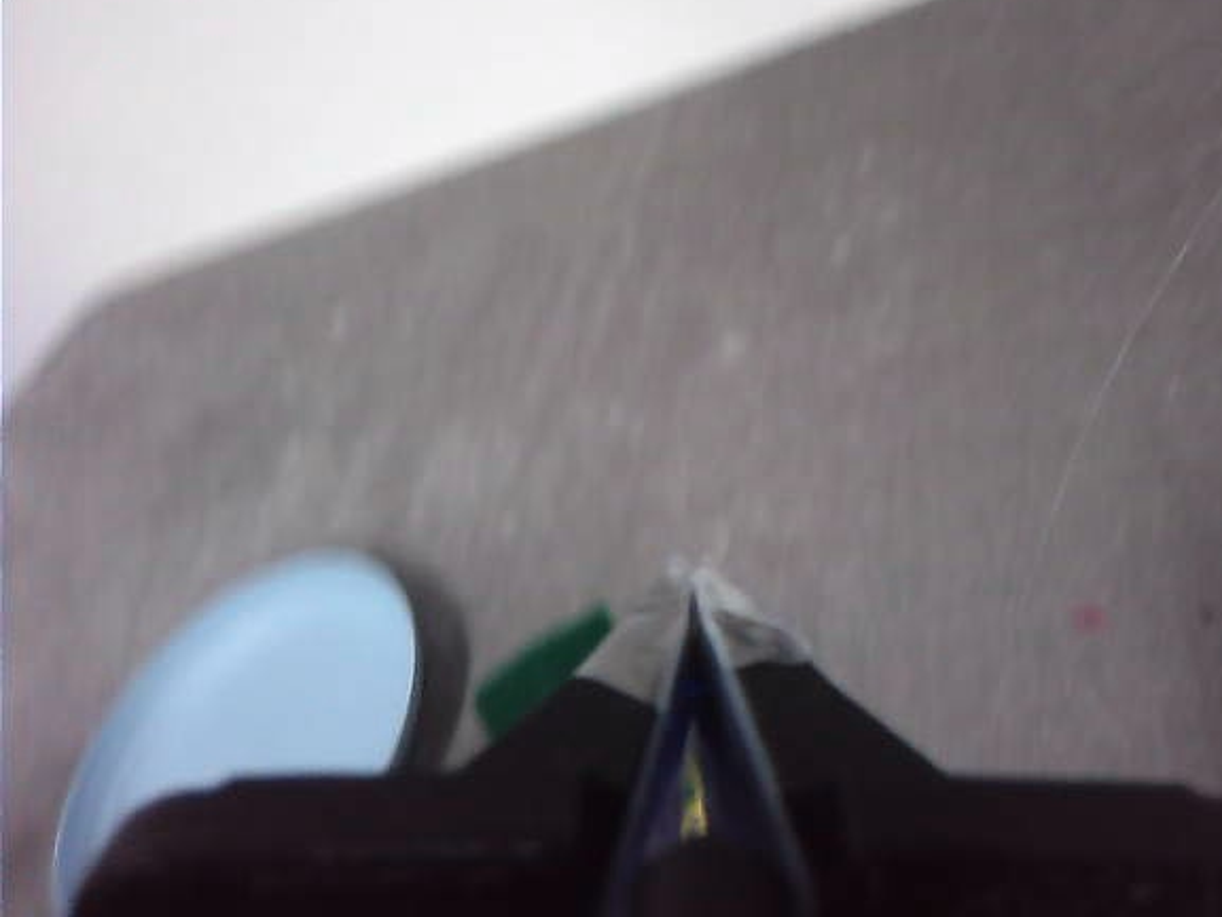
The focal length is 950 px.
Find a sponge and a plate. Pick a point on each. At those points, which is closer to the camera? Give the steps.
Sponge: at (541, 668), depth ≈ 38.9 cm
Plate: at (244, 695), depth ≈ 49.3 cm
Depths: 38.9 < 49.3
Closer: sponge
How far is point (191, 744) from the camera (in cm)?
48.2
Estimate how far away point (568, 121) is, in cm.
81.6
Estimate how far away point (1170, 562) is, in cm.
34.5
